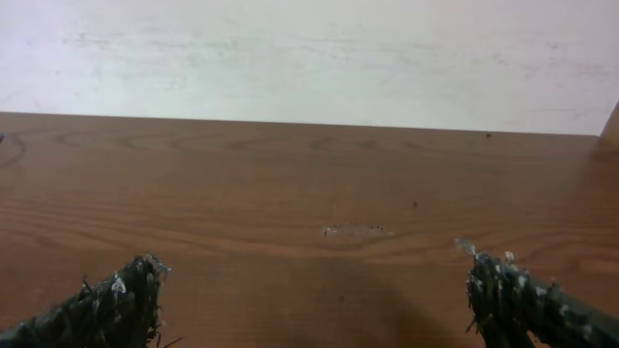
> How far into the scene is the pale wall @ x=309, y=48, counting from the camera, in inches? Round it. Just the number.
22
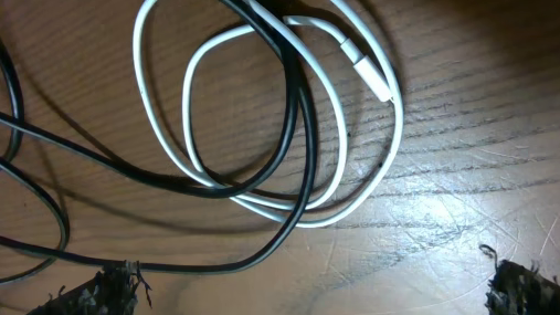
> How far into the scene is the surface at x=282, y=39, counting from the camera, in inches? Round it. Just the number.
5
